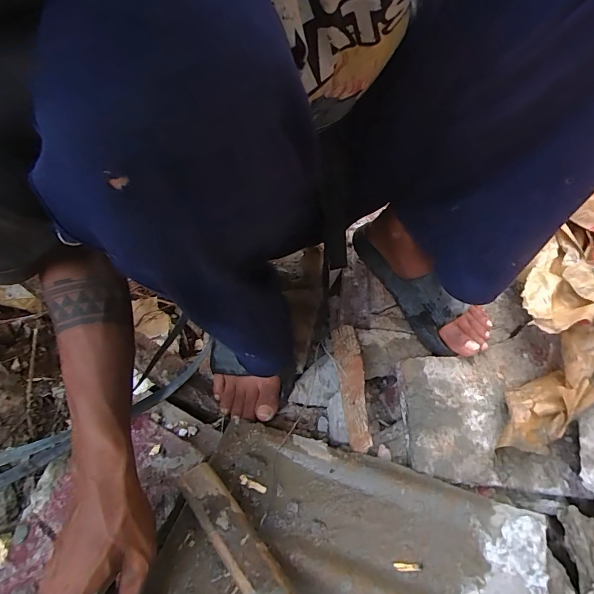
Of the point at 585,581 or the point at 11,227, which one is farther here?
the point at 585,581

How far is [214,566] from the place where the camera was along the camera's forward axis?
0.379 m

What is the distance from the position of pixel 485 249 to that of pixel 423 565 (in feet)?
1.010

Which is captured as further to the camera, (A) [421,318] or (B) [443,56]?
(A) [421,318]

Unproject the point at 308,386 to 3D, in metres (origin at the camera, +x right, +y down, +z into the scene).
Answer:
(0.016, 0.123, 0.532)

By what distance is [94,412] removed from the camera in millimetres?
343

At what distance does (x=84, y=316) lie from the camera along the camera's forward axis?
37.2cm

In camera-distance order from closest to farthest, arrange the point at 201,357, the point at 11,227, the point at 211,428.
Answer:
the point at 11,227, the point at 211,428, the point at 201,357

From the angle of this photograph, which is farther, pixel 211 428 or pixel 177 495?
pixel 211 428

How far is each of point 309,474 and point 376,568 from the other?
106 millimetres

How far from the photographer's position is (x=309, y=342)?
579mm

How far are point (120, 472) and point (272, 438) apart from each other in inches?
6.93

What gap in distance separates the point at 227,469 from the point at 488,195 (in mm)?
394

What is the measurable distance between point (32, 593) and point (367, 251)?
576mm

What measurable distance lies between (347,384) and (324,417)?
0.062 meters

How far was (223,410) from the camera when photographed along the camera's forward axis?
51.3 cm

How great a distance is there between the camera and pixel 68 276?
379 millimetres

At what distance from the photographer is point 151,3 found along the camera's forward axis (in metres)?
0.157

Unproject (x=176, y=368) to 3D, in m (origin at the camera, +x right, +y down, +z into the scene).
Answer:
(-0.173, 0.103, 0.555)

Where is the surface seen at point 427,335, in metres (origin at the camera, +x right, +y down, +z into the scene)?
(0.179, 0.053, 0.531)

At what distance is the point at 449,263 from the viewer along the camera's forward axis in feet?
1.458

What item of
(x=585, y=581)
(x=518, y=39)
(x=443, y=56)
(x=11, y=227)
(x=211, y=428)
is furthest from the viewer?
(x=211, y=428)

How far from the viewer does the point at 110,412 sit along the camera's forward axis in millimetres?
350
